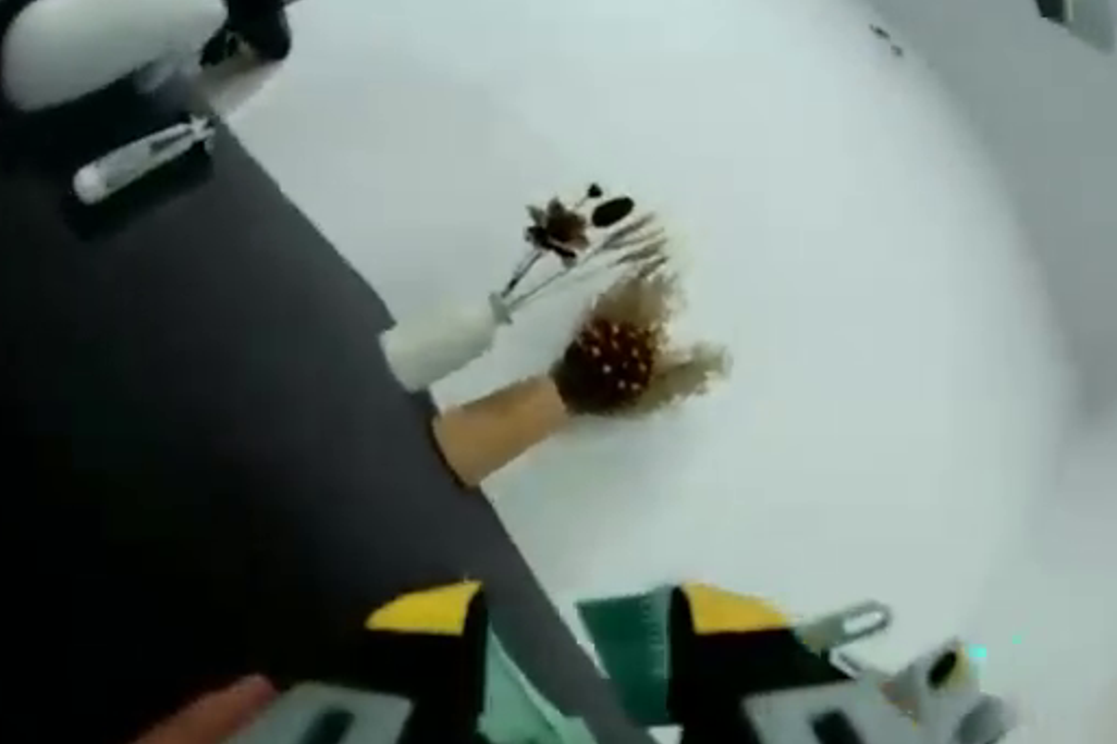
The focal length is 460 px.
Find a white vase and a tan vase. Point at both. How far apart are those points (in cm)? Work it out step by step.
White vase: at (425, 349), depth ≈ 43.9 cm
Tan vase: at (480, 436), depth ≈ 45.4 cm
Gap in the image plane ≈ 10.3 cm
Depth gap = 45.4 − 43.9 = 1.5 cm
Straight-line distance = √(gap in the image plane² + depth gap²) = √(10.3² + 1.5²) = 10.4 cm
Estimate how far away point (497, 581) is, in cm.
36.7
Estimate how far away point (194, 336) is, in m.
0.111
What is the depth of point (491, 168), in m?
0.651
